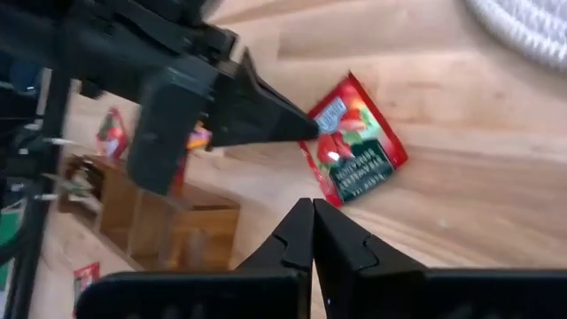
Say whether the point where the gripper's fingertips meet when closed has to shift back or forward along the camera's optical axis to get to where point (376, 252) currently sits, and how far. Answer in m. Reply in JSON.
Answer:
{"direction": "back", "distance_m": 0.044}

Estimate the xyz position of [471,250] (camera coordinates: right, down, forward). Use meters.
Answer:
(0.098, 0.048, 0.153)

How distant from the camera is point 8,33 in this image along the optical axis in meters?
0.144

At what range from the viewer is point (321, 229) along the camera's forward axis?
0.274 feet

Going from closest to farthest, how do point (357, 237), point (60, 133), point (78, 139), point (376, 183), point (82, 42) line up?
point (357, 237) → point (82, 42) → point (376, 183) → point (78, 139) → point (60, 133)

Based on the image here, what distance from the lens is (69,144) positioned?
0.522 m

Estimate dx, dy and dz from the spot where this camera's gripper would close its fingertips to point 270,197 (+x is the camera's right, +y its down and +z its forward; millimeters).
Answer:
(-26, 12, 128)

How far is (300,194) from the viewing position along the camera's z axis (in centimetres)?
22.0

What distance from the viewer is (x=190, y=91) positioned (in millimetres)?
113

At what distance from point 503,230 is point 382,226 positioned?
6.3 centimetres

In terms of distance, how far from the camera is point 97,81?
163 millimetres

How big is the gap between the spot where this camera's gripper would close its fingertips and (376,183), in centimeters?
8.9

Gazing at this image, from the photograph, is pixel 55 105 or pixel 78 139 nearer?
pixel 78 139

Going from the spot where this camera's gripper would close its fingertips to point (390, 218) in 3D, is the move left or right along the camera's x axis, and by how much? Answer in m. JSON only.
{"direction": "right", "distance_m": 0.053}

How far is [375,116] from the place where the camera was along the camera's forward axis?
0.189m

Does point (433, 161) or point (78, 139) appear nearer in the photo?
point (433, 161)

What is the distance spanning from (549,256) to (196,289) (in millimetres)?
171

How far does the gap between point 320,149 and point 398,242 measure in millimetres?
81

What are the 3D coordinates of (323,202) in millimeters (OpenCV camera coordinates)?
(12, 15, 102)

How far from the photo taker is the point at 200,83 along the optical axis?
0.372 feet

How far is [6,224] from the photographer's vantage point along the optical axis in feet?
2.136

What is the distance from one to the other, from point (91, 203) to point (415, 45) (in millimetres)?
361

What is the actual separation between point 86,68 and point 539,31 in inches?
9.29

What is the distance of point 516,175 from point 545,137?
2.2 centimetres

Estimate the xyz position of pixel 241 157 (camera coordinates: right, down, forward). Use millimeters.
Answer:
(-43, -3, 261)

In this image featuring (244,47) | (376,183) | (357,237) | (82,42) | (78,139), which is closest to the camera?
(357,237)

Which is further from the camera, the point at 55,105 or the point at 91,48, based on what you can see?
the point at 55,105
